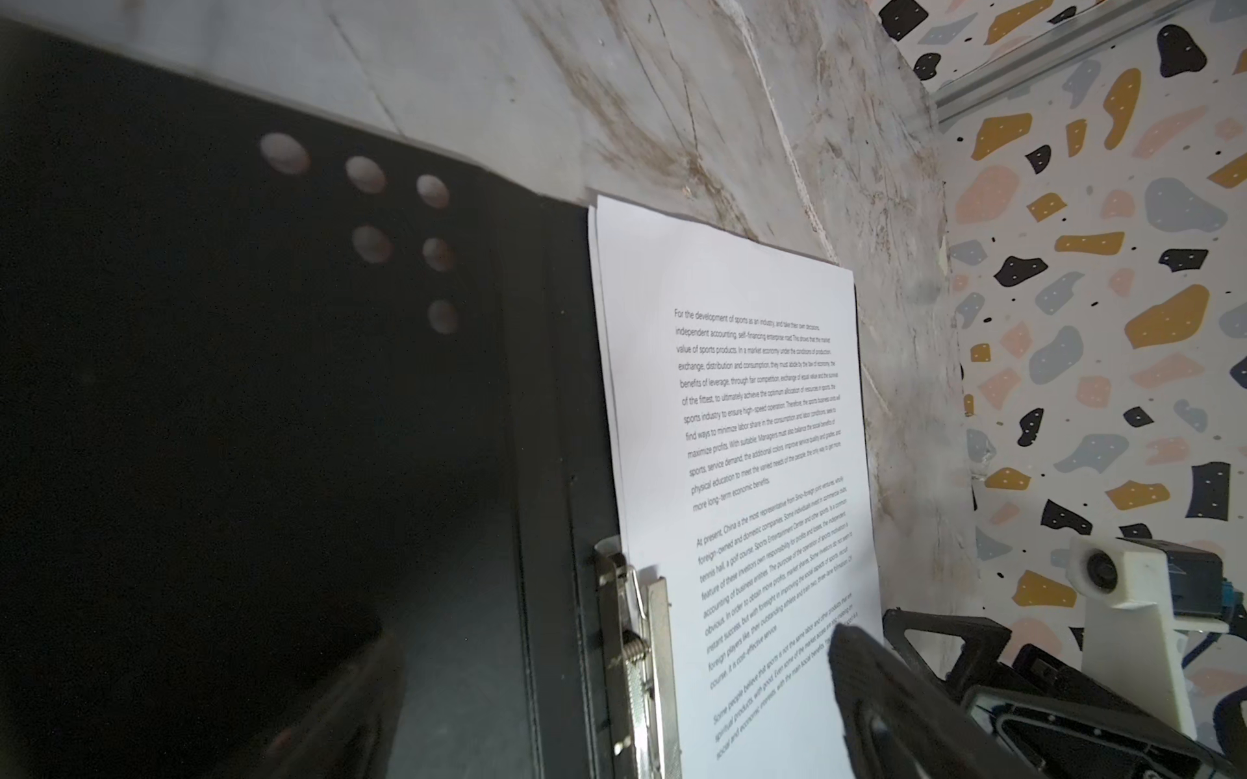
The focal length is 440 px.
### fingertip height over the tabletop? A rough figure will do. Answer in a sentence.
The drop is 3 cm.

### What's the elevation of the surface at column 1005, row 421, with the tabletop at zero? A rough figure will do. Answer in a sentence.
It's 3 cm up.

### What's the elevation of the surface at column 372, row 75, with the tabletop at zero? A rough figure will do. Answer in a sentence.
Its height is 0 cm.

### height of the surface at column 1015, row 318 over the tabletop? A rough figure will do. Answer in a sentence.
It's 4 cm up.

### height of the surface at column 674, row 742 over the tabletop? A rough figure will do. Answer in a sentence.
Its height is 0 cm.

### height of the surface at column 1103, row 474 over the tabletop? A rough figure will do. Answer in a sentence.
Its height is 10 cm.

